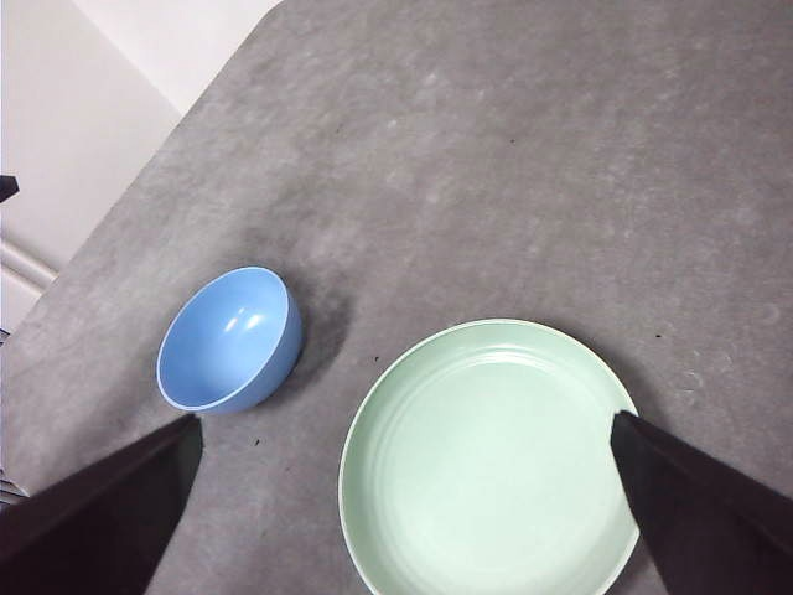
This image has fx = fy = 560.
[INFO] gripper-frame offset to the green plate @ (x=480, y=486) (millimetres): right: 47 / down: 174 / forward: 188
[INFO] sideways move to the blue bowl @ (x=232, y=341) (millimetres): left: 165
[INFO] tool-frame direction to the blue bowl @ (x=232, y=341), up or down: down
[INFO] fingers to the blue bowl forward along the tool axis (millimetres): 375
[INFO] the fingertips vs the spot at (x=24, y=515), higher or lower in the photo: higher
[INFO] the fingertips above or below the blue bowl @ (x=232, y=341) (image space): below
